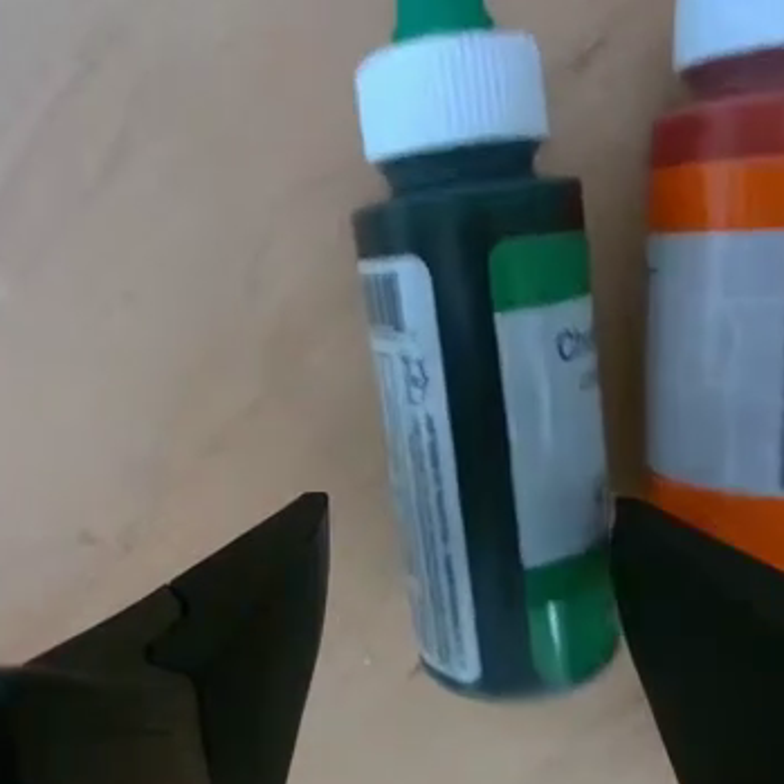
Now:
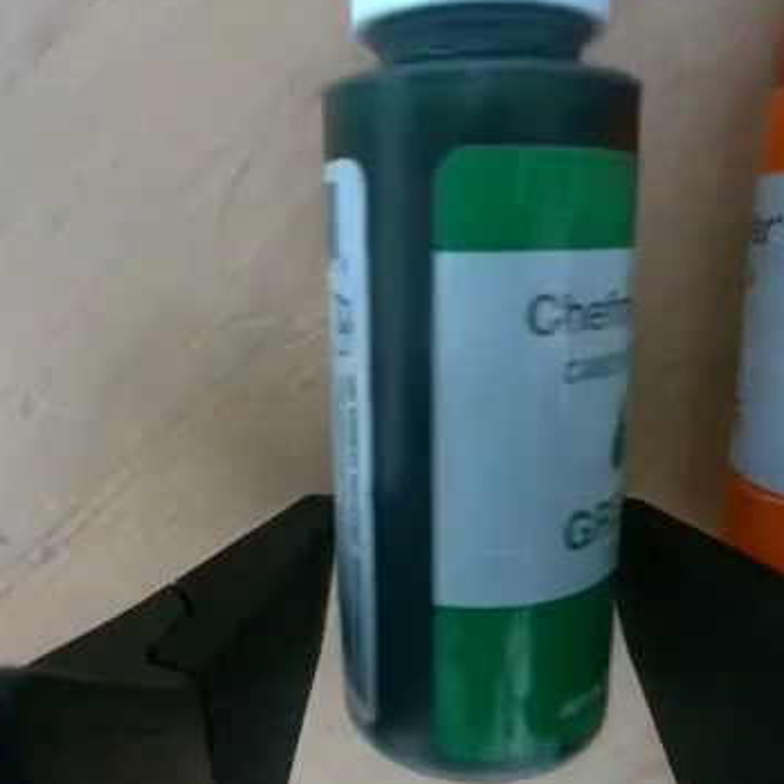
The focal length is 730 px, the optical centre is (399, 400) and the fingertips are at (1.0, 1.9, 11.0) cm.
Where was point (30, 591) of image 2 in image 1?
[112, 579]
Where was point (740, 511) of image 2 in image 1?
[649, 490]
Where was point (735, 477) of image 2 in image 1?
[645, 464]
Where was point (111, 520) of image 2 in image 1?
[175, 519]
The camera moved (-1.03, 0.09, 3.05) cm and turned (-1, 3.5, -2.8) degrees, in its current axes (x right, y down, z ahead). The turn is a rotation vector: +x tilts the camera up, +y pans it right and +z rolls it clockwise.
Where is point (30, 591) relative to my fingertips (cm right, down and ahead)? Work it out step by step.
In image 1: (112, 579)
Lens distortion: small
Without the rotation = (112, 579) rotated by (1, -3.5, 2.8) degrees = (52, 555)
Parallax in y = 555 − 591 = -36 px
Pixels from centre = 555 − 400 = 155 px
Depth = (focal length × move down − pixels from centre × move ahead) ÷ parallax = (730 × 0.09 − 155 × 3.05) ÷ (-36) = (65.7 − 472.75) ÷ (-36) = -407.05 ÷ (-36) = 11.3 cm
Right of the camera = (x − centre x) × depth ÷ focal length = (30 − 399) × 11.3 ÷ 730 = -5.7 cm
Down from the camera = (y − centre y) × depth ÷ focal length = (591 − 400) × 11.3 ÷ 730 = 3.0 cm
Offset = (right, down, depth) − fingertips = (-5.7, 3.0, 11.3) − (1.0, 1.9, 11.0) = (-6.7, 1.1, 0.3) cm
Between the fingers? no
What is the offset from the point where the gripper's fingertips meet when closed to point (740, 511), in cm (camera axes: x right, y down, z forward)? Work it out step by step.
In image 1: (649, 490)
Lens distortion: small
Without the rotation = (649, 490) rotated by (1, -3.5, 2.8) degrees = (595, 486)
Parallax in x = 595 − 740 = -145 px
Pixels from centre = 595 − 399 = 196 px
Depth = (focal length × move right − pixels from centre × move ahead) ÷ parallax = (730 × (-1.03) − 196 × 3.05) ÷ (-145) = (-751.9 − 597.8) ÷ (-145) = -1349.7 ÷ (-145) = 9.3 cm
Right of the camera = (x − centre x) × depth ÷ focal length = (740 − 399) × 9.3 ÷ 730 = 4.3 cm
Down from the camera = (y − centre y) × depth ÷ focal length = (511 − 400) × 9.3 ÷ 730 = 1.4 cm
Offset = (right, down, depth) − fingertips = (4.3, 1.4, 9.3) − (1.0, 1.9, 11.0) = (3.3, -0.5, -1.7) cm
Between the fingers? maybe
